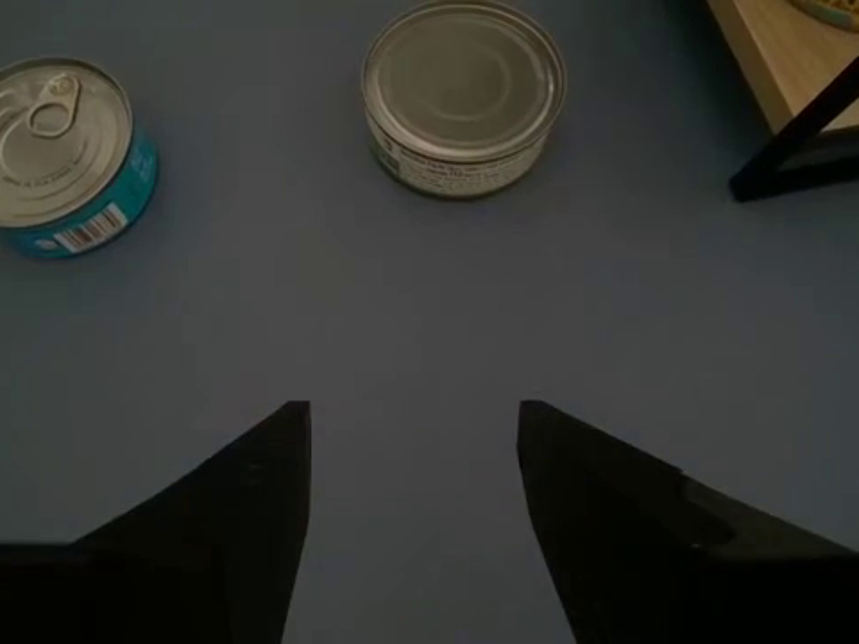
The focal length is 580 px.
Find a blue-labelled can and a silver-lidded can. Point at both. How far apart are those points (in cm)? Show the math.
Blue-labelled can: at (45, 152), depth ~ 24.8 cm
Silver-lidded can: at (464, 70), depth ~ 24.7 cm
Difference across the image ~ 18.3 cm
Depth difference = 24.8 - 24.7 = 0.1 cm
Total distance = sqrt(difference across the image**2 + depth difference**2) = sqrt(18.3**2 + 0.1**2) = 18.3 cm
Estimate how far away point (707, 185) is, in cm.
25.9
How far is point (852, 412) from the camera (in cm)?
22.5
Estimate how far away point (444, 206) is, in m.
0.263
